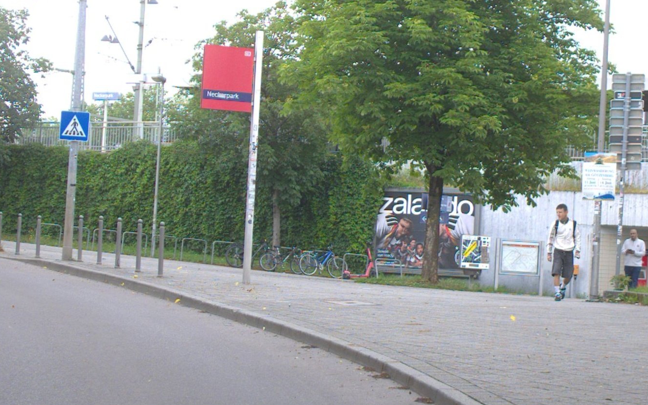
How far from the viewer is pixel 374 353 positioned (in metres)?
15.3

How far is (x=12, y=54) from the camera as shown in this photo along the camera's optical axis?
62.7 meters

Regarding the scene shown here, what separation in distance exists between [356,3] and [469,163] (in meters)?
5.21

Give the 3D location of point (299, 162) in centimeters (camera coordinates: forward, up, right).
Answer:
(5487, 132, -81)

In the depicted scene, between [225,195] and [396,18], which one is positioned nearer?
[396,18]

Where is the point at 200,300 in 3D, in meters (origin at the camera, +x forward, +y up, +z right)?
(22.83, -1.34, -1.70)

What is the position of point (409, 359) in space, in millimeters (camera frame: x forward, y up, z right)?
(14804, -1387, 759)

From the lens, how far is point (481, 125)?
36642 mm

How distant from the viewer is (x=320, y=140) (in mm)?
56367

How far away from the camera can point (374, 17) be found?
35.5 meters

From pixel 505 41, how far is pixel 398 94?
3250 mm

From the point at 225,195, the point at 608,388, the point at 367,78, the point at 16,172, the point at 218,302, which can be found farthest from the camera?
the point at 16,172

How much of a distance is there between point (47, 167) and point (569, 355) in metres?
49.0

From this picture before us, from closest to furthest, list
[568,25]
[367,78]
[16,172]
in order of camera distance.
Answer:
[367,78] < [568,25] < [16,172]

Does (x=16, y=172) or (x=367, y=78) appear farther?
(x=16, y=172)

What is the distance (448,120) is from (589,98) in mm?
3197

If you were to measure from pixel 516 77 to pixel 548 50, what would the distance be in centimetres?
135

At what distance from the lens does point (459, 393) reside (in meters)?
12.4

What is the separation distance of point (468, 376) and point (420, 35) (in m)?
24.1

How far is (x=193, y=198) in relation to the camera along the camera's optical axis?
196 feet

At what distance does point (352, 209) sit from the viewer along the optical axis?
184 ft

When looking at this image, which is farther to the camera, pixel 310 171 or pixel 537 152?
pixel 310 171

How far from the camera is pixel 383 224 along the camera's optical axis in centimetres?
5601
